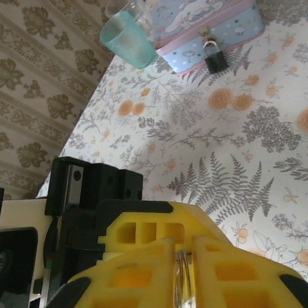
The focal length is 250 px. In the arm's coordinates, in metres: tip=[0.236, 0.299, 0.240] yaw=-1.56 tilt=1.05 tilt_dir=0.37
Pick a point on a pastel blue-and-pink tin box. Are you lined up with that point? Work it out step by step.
Pastel blue-and-pink tin box: at (230, 29)
Where the gripper would land if lowered vertically: (295, 275)
Offset right in the picture ≈ -0.007 m
Offset up in the picture ≈ 0.349 m
Picture right, in the arm's axes = (cos(yaw), sin(yaw)) = (cos(-1.56), sin(-1.56)) = (0.011, -1.000)
Picture up, in the arm's axes = (-sin(yaw), cos(yaw)) = (1.000, 0.011)
Move = offset right × picture right + offset up × picture up = -0.007 × (0.011, -1.000) + 0.349 × (1.000, 0.011) = (0.349, 0.011) m
Goal = tip + move = (0.236, 0.299) + (0.349, 0.011) = (0.585, 0.310) m
Length of the move = √(0.349² + 0.011²) = 0.349 m
Lined up (within 0.02 m)? 0.349 ≥ 0.02, so no
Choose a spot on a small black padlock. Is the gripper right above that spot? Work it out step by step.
Small black padlock: at (216, 59)
Where the gripper would land if lowered vertically: (295, 275)
Offset right in the picture ≈ -0.045 m
Offset up in the picture ≈ 0.320 m
Picture right, in the arm's axes = (cos(yaw), sin(yaw)) = (cos(-1.56), sin(-1.56)) = (0.011, -1.000)
Picture up, in the arm's axes = (-sin(yaw), cos(yaw)) = (1.000, 0.011)
Move = offset right × picture right + offset up × picture up = -0.045 × (0.011, -1.000) + 0.320 × (1.000, 0.011) = (0.320, 0.049) m
Goal = tip + move = (0.236, 0.299) + (0.320, 0.049) = (0.556, 0.348) m
Length of the move = √(0.320² + 0.049²) = 0.324 m
Lined up (within 0.02 m)? 0.324 ≥ 0.02, so no
